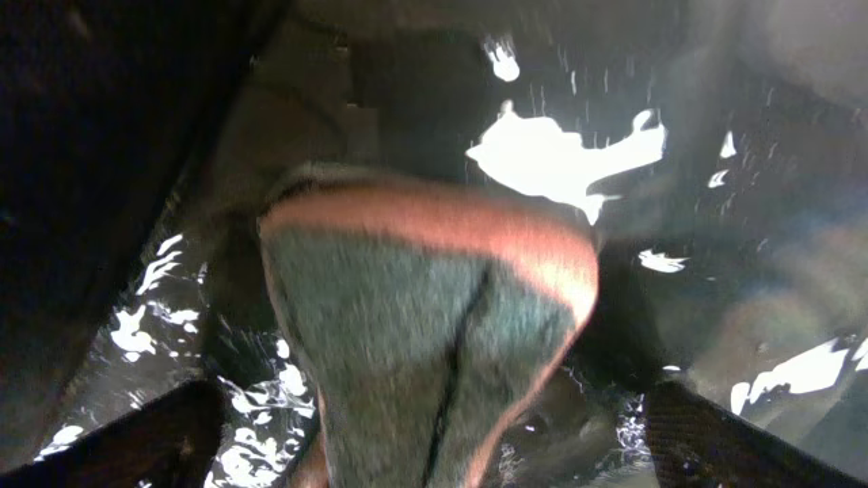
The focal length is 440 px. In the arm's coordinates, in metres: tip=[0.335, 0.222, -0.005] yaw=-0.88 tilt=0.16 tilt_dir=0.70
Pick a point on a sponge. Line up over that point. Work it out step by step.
Sponge: at (427, 339)
Spot straight below the gripper: (431, 400)
Offset right in the picture ≈ -0.001 m
Offset up in the picture ≈ 0.020 m
Picture right, in the arm's axes = (cos(yaw), sin(yaw)) = (cos(-0.88), sin(-0.88)) = (0.637, -0.771)
Picture up, in the arm's axes = (-sin(yaw), cos(yaw)) = (0.771, 0.637)
Move = offset right × picture right + offset up × picture up = -0.001 × (0.637, -0.771) + 0.020 × (0.771, 0.637) = (0.015, 0.014) m
Target = tip + move = (0.335, 0.222) + (0.015, 0.014) = (0.350, 0.236) m
Distance to move = √(0.015² + 0.014²) = 0.021 m
Lined up before moving (within 0.02 m)? 0.021 ≥ 0.02, so no
